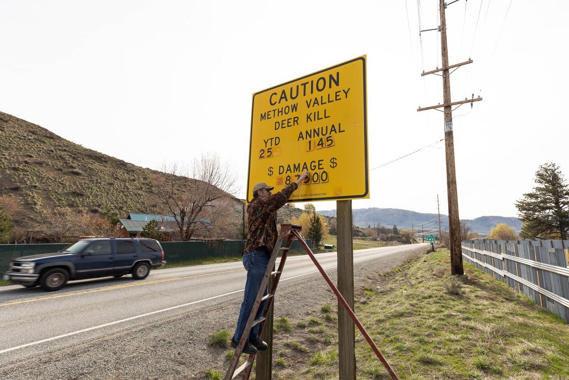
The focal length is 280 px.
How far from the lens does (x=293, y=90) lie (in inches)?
137

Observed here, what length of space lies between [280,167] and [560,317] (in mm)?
6458

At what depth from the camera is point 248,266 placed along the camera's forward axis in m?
2.78

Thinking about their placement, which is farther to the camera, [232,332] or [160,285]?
[160,285]

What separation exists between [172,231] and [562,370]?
26923 mm

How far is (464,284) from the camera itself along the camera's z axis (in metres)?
9.82

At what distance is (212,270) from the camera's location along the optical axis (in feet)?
52.4

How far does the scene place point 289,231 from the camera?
2.76 m

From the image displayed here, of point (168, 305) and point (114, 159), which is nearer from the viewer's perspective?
point (168, 305)

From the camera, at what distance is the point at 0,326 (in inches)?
224

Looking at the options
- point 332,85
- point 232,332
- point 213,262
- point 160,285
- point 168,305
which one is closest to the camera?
point 332,85

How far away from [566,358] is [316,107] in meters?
4.67

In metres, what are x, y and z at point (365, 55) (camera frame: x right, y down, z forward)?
(0.86, -1.43, 2.96)

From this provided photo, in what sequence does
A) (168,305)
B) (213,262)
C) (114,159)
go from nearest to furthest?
(168,305) → (213,262) → (114,159)

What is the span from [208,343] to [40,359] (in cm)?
252

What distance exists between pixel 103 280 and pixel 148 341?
816 centimetres

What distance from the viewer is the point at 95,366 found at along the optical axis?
4090 mm

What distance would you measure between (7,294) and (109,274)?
9.48 ft

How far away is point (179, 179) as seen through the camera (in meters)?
27.4

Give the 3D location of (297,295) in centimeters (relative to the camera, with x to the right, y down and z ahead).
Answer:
(43, 357, 942)

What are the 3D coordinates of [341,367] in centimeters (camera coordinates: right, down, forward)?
(55, 169, 265)

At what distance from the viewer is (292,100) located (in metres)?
3.45

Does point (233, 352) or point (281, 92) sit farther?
point (233, 352)
